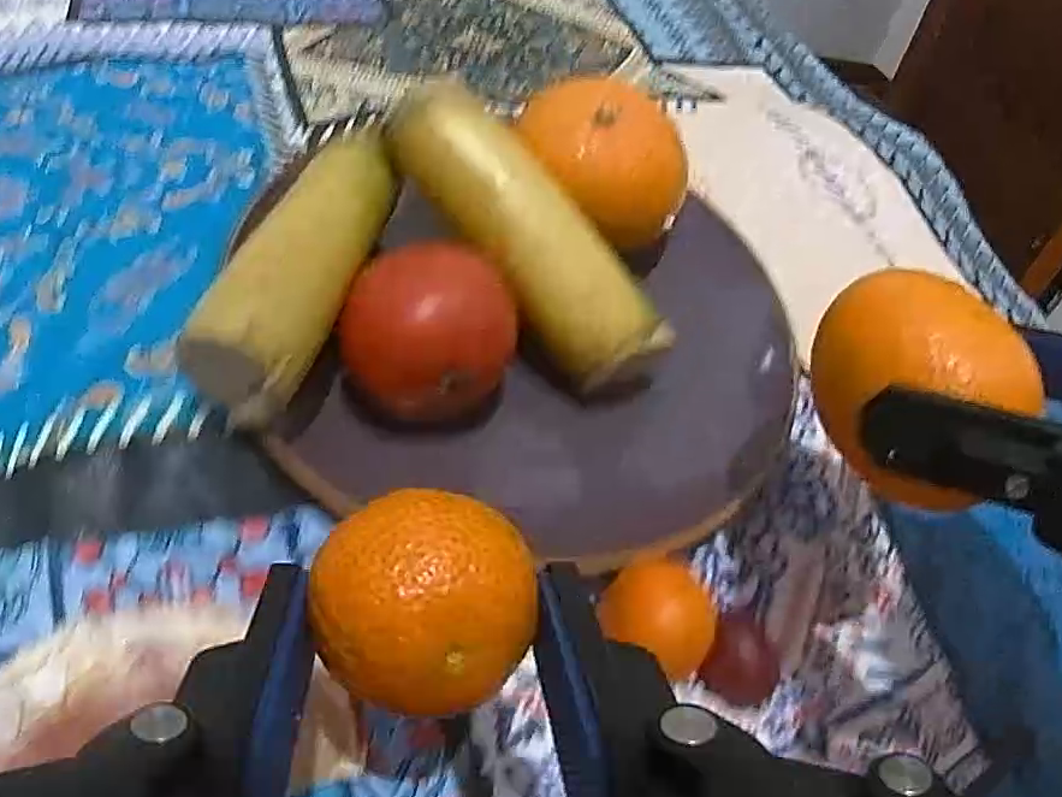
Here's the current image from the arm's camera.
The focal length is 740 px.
[request] Which direction, right or left, gets the dark red fruit @ (742,657) over to the tomato @ (427,329)?
[reply] Left.
[request] Which side of the orange @ (604,160) is the mandarin on in the image, left or right?
[reply] Left.
[request] Against the tomato @ (427,329), is the mandarin nearer to or farther from the camera? Reply closer or farther.
[reply] Closer.
